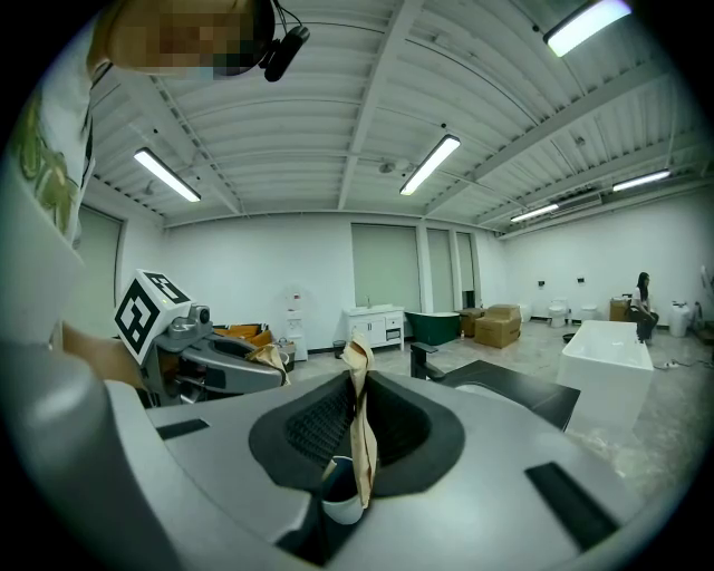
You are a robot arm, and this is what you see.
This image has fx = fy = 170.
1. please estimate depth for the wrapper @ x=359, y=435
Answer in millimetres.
96 mm.
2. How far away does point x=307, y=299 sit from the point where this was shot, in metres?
3.301 m.
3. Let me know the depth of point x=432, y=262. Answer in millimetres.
4243 mm.
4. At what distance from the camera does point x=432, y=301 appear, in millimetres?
3965 mm.
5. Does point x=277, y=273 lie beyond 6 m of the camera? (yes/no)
No.
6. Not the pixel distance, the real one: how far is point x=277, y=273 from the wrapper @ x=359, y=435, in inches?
139.2 in.
